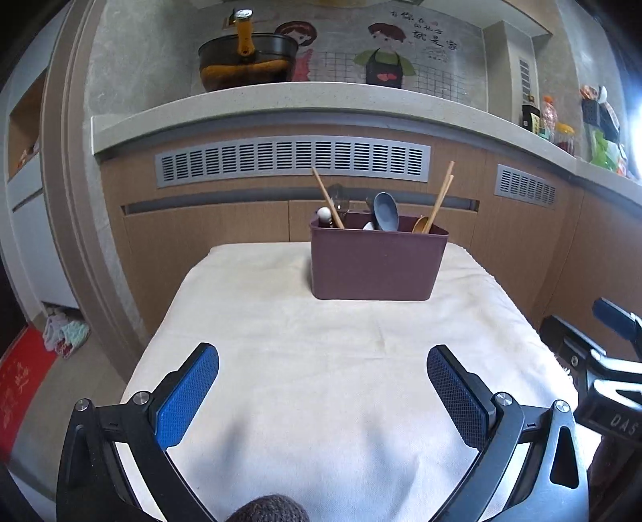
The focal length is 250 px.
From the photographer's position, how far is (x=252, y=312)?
12.61 inches

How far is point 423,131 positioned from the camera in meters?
0.42

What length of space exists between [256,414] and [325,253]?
0.20 m

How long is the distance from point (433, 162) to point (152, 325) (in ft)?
2.96

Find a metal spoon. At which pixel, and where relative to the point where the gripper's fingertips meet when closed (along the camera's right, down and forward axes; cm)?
(339, 194), offset (2.6, -14.8, 22.1)

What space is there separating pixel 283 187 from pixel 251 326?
0.994ft

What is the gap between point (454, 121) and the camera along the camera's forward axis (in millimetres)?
380

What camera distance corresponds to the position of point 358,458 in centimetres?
15.7

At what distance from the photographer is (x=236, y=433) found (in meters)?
0.17

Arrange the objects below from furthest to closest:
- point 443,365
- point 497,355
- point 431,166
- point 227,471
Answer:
point 431,166 → point 497,355 → point 227,471 → point 443,365

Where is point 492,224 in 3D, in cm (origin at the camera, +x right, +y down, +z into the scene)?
(43.4, -12.1, 51.4)

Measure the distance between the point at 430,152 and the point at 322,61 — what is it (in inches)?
28.55

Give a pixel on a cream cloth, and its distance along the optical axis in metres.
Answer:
[321, 361], 0.252 metres

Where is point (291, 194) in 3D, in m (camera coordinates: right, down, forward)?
(-0.062, -0.158, 0.490)

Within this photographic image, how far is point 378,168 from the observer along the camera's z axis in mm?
456

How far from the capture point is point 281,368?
0.797 ft

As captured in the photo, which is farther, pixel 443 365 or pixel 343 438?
pixel 343 438

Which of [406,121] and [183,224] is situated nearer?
[406,121]

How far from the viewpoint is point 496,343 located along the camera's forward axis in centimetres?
25.6
